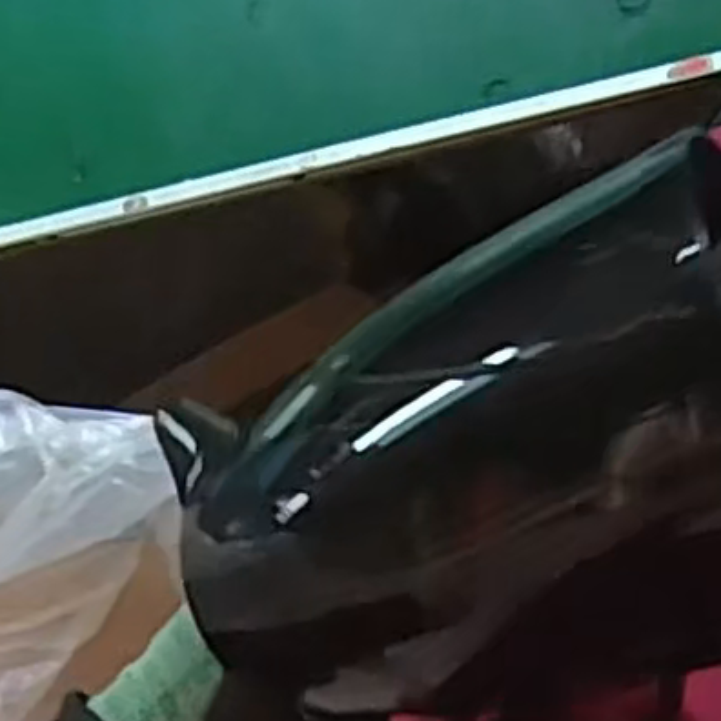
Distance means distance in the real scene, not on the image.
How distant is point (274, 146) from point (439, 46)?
0.10 meters

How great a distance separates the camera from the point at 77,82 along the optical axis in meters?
0.64

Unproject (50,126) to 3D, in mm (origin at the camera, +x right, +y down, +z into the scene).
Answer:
(-166, -126, 642)

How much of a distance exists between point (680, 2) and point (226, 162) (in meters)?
0.25

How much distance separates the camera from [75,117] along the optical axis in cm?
63.8

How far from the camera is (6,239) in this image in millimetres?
658

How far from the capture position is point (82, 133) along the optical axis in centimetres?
63.9

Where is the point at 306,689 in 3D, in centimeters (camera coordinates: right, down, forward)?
(-1.8, 11.3, 42.5)

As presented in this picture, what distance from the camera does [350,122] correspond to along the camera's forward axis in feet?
2.05

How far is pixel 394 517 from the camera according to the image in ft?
1.21

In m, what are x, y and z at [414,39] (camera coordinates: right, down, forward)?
(0.028, -0.166, 0.607)

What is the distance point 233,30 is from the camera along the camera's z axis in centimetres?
62.4

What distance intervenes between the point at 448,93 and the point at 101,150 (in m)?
0.19

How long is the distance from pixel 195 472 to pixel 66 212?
308mm

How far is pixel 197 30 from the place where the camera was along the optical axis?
62.6 centimetres

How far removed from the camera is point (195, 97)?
633mm

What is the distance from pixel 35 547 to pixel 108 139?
0.700 ft
